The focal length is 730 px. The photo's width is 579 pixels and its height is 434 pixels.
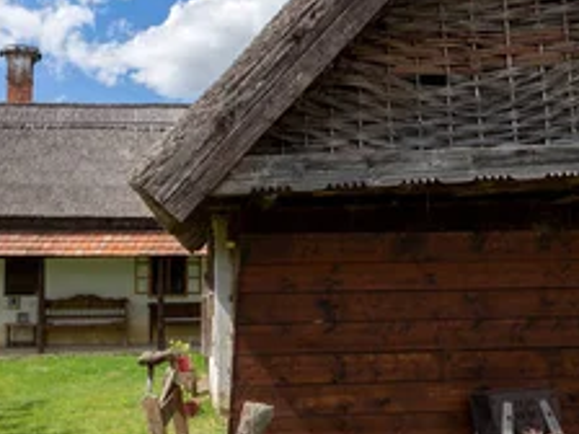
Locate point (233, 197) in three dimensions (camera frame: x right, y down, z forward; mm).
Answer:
(-377, -126, 4700)

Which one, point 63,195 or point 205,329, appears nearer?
point 205,329

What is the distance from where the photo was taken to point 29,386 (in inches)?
469

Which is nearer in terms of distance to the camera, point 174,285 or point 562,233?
point 562,233

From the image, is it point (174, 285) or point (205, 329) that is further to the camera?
point (174, 285)

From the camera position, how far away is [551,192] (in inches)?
207

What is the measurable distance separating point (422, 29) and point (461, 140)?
31.6 inches

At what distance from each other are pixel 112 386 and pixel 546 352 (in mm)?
8405

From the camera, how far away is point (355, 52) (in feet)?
16.2

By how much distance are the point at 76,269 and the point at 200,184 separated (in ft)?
46.1

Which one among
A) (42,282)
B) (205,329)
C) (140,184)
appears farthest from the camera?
(42,282)

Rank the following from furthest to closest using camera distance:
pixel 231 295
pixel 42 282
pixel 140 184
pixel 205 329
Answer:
pixel 42 282
pixel 205 329
pixel 231 295
pixel 140 184

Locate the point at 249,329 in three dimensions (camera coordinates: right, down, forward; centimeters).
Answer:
(-28, 74, 480)

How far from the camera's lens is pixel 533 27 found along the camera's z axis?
511 centimetres

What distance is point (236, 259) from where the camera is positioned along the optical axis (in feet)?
16.2

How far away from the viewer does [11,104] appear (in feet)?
68.0

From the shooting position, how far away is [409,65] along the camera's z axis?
4.97 meters

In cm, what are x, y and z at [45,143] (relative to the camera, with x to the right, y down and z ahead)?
(-685, -205, 1965)

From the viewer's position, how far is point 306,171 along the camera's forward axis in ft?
15.1

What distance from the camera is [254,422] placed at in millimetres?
4442

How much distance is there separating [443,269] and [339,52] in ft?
5.33

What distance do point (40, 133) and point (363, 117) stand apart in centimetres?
1699

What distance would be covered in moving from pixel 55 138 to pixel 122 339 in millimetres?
6301
